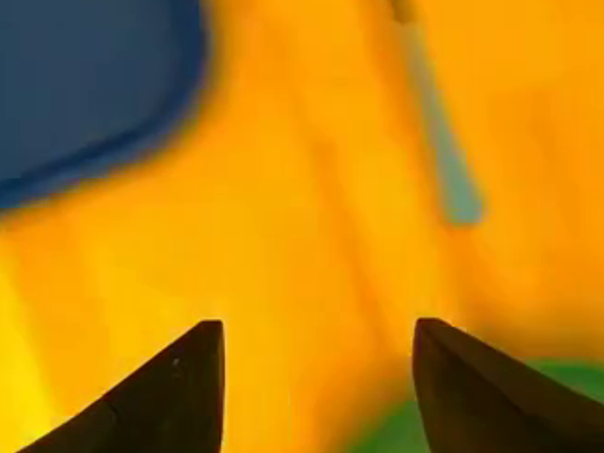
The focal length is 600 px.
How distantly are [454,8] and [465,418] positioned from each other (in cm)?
28.9

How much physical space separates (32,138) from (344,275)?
7.55 inches

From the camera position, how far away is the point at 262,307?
0.327 meters

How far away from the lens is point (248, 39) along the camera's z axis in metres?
0.334

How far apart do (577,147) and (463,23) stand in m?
0.088

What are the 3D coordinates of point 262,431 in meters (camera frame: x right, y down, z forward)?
(-0.022, 0.112, 0.324)

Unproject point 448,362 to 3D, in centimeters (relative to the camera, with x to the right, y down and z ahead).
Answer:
(2.1, 2.0, 8.9)

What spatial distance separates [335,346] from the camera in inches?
12.77

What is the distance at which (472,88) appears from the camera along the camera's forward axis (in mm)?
328

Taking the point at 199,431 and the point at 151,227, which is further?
the point at 151,227

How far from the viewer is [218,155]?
332 mm

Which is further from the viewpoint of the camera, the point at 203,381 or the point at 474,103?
the point at 474,103

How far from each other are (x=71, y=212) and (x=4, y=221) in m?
0.041

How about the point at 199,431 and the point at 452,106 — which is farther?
the point at 452,106

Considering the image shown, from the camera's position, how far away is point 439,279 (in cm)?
32.4

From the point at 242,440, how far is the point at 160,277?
101mm

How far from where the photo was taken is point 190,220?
33.2 cm

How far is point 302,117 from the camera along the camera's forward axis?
1.086 ft

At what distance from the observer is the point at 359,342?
1.063ft

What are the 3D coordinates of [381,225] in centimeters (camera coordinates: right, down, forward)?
(4.2, 0.0, 32.6)

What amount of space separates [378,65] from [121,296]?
0.189 meters
